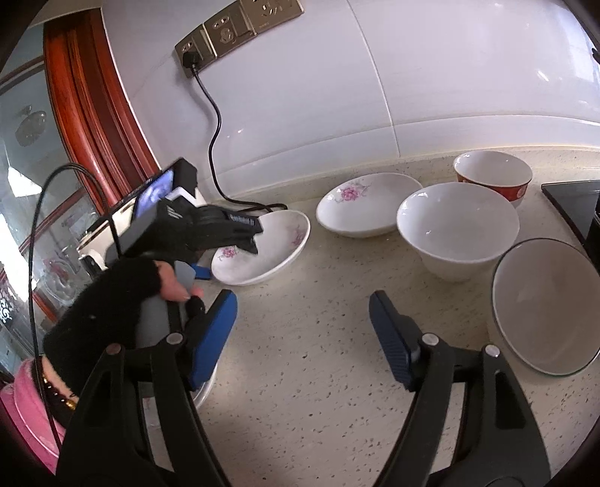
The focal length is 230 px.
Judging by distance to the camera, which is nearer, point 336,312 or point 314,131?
point 336,312

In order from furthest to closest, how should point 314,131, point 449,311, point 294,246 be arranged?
point 314,131, point 294,246, point 449,311

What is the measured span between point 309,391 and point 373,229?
7.47 inches

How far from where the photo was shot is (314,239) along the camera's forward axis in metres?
0.312

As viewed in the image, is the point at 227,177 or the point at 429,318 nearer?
the point at 429,318

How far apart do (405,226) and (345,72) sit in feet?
0.828

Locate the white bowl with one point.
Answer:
[456,229]

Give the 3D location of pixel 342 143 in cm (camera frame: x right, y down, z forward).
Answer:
(6.0, -15.7, 35.4)

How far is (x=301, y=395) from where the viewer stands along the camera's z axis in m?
0.152

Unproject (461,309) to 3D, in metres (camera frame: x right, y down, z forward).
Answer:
(0.132, 0.060, 0.158)

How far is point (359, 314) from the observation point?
0.649ft

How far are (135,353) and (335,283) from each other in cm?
20.1

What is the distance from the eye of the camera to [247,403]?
0.512 ft

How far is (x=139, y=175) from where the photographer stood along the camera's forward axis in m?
0.441

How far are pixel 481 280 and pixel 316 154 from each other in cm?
31.5

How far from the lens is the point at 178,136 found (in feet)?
1.359

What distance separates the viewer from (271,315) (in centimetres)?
23.2

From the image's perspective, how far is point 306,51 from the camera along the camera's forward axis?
10.52 inches
